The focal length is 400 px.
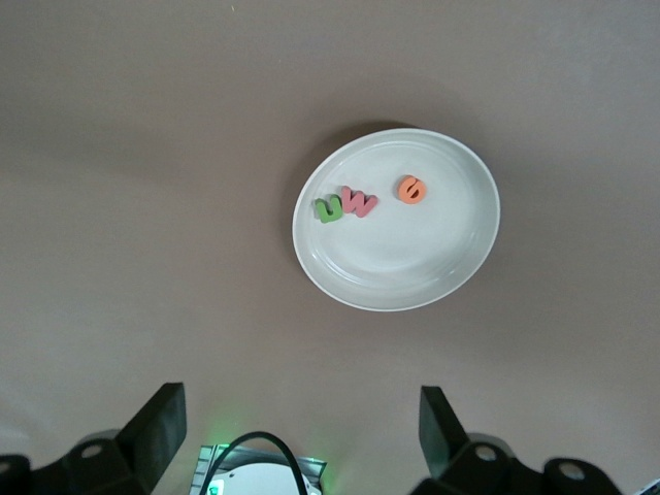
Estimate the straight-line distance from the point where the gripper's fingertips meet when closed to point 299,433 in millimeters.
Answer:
478

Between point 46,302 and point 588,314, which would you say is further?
point 588,314

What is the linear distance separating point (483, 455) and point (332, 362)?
1.378 feet

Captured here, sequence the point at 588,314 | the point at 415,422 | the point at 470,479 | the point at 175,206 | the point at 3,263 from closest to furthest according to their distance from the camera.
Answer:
the point at 470,479 → the point at 175,206 → the point at 3,263 → the point at 588,314 → the point at 415,422

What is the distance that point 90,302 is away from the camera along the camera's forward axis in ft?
1.477

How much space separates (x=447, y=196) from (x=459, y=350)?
22.0 cm

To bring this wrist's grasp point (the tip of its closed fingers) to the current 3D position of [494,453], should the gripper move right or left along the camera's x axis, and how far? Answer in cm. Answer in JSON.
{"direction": "right", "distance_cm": 5.3}

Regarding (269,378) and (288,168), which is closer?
(288,168)

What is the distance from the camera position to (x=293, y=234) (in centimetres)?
38.0

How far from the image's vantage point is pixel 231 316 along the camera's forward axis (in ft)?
1.526

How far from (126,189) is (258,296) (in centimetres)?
17.4

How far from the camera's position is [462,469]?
9.8 centimetres

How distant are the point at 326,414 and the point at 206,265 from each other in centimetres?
28.7

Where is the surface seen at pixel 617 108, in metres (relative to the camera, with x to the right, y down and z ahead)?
(0.254, -0.125, 0.352)

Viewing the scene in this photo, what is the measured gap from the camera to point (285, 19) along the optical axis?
308 mm

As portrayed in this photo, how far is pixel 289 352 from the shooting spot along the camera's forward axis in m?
0.499

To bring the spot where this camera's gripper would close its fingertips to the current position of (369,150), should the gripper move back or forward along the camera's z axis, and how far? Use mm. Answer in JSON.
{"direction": "forward", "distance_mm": 195}

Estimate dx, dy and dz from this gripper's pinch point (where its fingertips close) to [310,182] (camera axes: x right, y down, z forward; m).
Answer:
(-0.008, -0.119, 0.189)

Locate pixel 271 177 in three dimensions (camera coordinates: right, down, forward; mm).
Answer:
(-57, -67, 377)

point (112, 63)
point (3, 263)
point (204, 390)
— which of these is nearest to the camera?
point (112, 63)

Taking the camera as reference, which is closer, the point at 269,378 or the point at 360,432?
the point at 269,378

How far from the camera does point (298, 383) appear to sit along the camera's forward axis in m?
0.530

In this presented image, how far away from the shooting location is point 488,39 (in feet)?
1.050

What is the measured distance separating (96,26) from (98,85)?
44 mm

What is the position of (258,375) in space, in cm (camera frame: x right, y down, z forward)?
(-9.7, 16.6, 52.1)

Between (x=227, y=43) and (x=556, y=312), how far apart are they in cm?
45.6

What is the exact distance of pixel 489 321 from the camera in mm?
481
